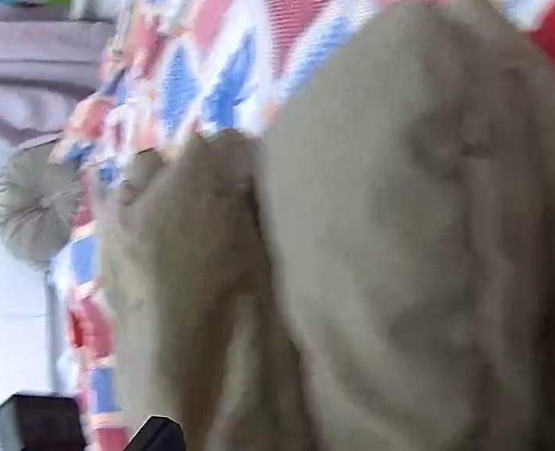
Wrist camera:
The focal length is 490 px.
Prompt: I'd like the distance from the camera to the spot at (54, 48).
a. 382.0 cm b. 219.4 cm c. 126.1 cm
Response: c

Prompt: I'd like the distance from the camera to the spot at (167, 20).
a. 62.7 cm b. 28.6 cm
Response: a

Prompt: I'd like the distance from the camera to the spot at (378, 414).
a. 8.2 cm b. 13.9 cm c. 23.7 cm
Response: a

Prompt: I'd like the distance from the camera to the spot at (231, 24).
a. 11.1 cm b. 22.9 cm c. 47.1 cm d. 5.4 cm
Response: c

